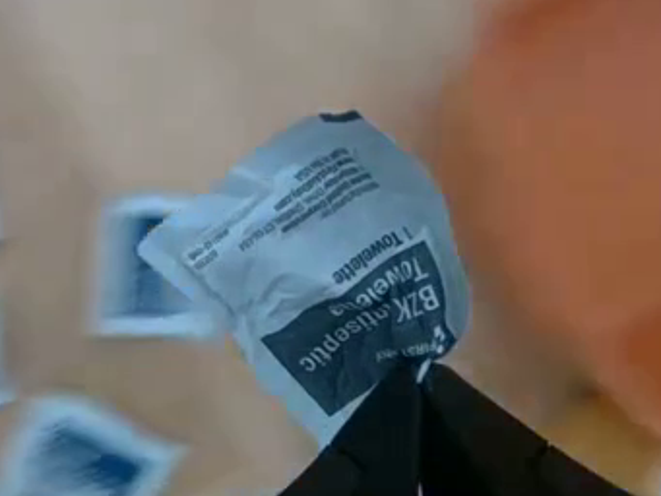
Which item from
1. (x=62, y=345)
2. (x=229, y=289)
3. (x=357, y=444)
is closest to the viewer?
(x=357, y=444)

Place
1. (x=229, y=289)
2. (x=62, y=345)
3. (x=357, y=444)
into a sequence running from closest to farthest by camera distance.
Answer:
(x=357, y=444), (x=229, y=289), (x=62, y=345)

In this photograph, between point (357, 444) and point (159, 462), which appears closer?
point (357, 444)

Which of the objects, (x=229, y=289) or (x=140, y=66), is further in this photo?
(x=140, y=66)

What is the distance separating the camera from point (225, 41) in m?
0.216

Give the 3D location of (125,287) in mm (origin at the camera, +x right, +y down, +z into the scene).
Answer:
(-68, 14, 210)

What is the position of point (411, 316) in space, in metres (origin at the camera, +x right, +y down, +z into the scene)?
(0.014, 0.012, 0.107)

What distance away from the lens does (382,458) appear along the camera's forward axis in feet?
0.224

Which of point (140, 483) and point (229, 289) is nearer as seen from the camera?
point (229, 289)

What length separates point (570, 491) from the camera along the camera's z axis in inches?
2.36

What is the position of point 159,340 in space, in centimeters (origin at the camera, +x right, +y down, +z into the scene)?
(-5.8, 3.1, 21.2)

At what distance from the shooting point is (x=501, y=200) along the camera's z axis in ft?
0.755

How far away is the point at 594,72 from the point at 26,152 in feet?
0.667

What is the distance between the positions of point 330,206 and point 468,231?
5.14 inches

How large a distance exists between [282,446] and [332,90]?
0.127 m

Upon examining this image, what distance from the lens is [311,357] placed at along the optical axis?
10.7 centimetres

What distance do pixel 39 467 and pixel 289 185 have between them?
0.157m

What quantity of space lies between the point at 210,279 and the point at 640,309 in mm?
194

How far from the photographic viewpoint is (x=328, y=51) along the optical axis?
222mm

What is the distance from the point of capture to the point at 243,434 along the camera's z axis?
0.218 m

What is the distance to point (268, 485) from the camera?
0.719 feet

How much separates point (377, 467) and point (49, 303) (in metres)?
0.171

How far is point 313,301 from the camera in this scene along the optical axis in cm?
10.7
